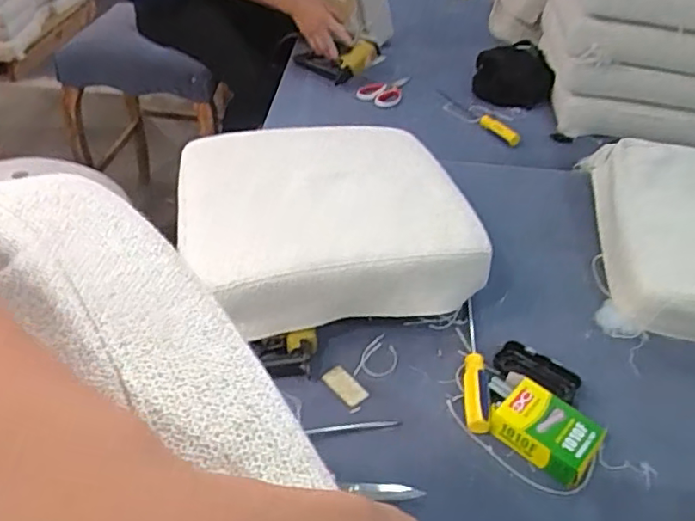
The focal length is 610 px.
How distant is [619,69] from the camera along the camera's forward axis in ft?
4.276

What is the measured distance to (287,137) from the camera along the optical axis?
1.149m

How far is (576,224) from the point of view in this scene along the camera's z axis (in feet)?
3.537

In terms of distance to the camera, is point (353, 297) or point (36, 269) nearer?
point (36, 269)

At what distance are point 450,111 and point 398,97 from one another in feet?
0.428

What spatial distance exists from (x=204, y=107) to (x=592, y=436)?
1586 mm

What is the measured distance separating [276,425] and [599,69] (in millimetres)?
1295

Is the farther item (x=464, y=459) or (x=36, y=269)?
(x=464, y=459)

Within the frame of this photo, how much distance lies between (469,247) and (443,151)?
495mm

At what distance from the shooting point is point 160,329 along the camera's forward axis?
0.921ft

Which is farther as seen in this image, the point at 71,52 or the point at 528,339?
the point at 71,52

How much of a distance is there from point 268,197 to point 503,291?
41.0cm

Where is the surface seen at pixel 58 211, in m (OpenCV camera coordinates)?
(-0.162, -0.028, 0.341)

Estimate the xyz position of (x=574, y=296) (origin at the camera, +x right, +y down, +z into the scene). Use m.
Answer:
(0.356, 0.056, 0.955)

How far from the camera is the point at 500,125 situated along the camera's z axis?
4.404 feet

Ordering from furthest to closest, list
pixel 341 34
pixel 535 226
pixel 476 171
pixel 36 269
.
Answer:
1. pixel 341 34
2. pixel 476 171
3. pixel 535 226
4. pixel 36 269

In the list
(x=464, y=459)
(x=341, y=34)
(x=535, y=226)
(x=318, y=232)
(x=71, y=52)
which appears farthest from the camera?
(x=71, y=52)

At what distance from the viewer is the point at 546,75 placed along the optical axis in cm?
151.0

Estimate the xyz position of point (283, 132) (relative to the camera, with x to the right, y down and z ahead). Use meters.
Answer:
(-0.122, -0.244, 1.162)

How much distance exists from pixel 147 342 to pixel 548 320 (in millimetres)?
753

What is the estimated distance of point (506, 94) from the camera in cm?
147.8

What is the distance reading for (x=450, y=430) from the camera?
0.762m

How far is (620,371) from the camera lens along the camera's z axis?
842 mm
